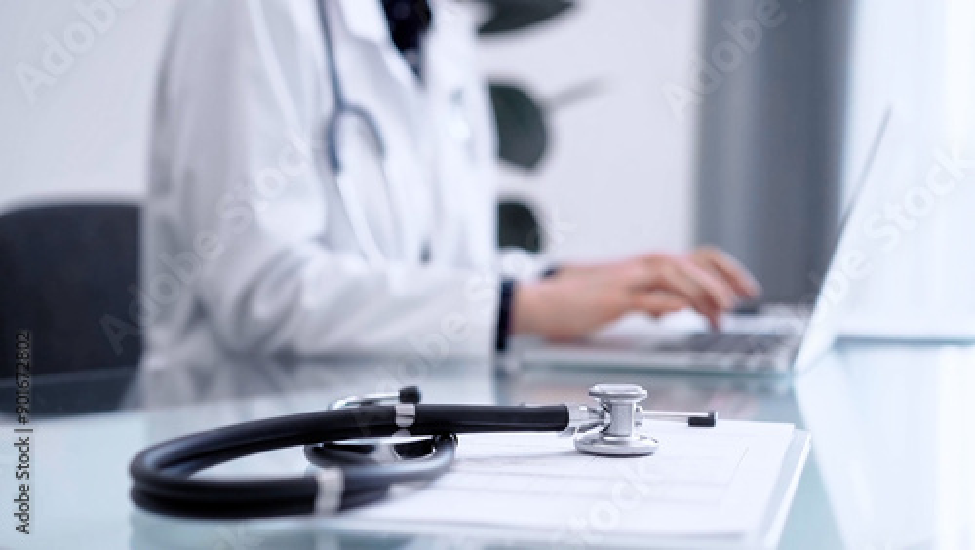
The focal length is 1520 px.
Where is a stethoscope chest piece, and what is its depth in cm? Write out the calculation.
Position in the image: (617, 424)
Edge pixels: (615, 455), (621, 385)
Apparent size = sqrt((621 - 615)**2 + (455 - 385)**2) = 70 px
True size ~ 3.5 cm
Distance from the camera = focal length * true size / apparent size = 1520 * 3.5 / 70 = 76.0 cm
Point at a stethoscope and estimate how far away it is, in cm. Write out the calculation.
Position in the image: (375, 449)
Edge pixels: (135, 484), (714, 414)
Apparent size = sqrt((714 - 135)**2 + (484 - 414)**2) = 583 px
True size ~ 28.0 cm
Distance from the camera = focal length * true size / apparent size = 1520 * 28.0 / 583 = 73.0 cm
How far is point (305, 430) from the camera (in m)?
0.733
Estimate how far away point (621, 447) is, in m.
0.755
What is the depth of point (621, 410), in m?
0.760
